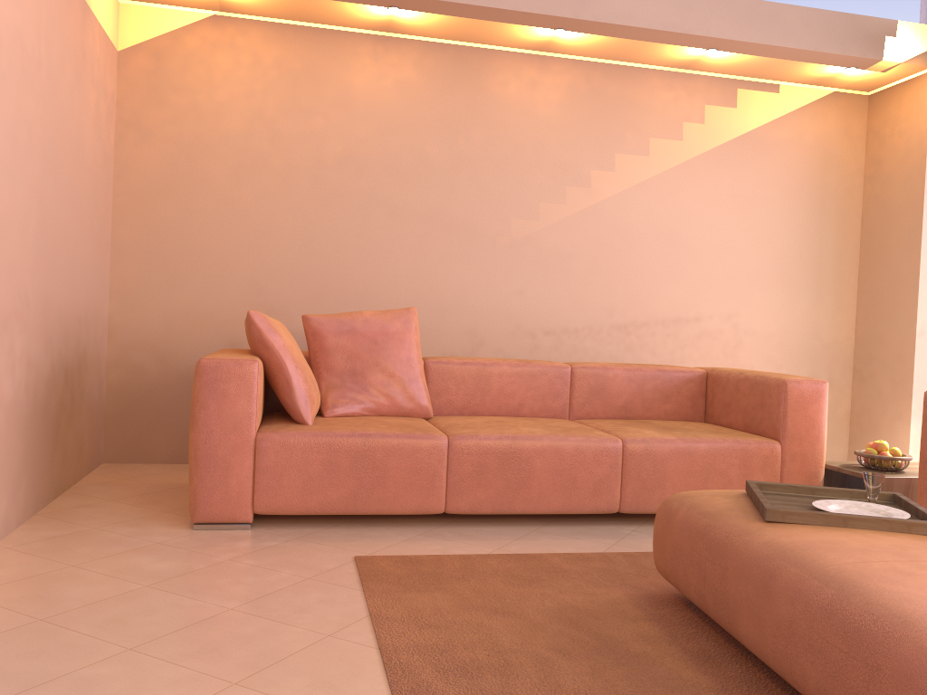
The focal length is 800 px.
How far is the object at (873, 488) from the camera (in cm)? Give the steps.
Edge pixels: (874, 471), (874, 502)
True size ~ 9.0 cm
Size in pixels = 502 - 471 = 31 px
Depth = focal length * true size / size in pixels = 800 * 9.0 / 31 = 232.3 cm
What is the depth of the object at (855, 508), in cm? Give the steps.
Edge pixels: (812, 503), (908, 512)
True size ~ 26.1 cm
Size in pixels = sqrt((908 - 812)**2 + (512 - 503)**2) = 96 px
Depth = focal length * true size / size in pixels = 800 * 26.1 / 96 = 217.5 cm
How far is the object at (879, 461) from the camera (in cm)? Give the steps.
Edge pixels: (854, 453), (912, 460)
True size ~ 26.2 cm
Size in pixels = sqrt((912 - 854)**2 + (460 - 453)**2) = 58 px
Depth = focal length * true size / size in pixels = 800 * 26.2 / 58 = 361.4 cm
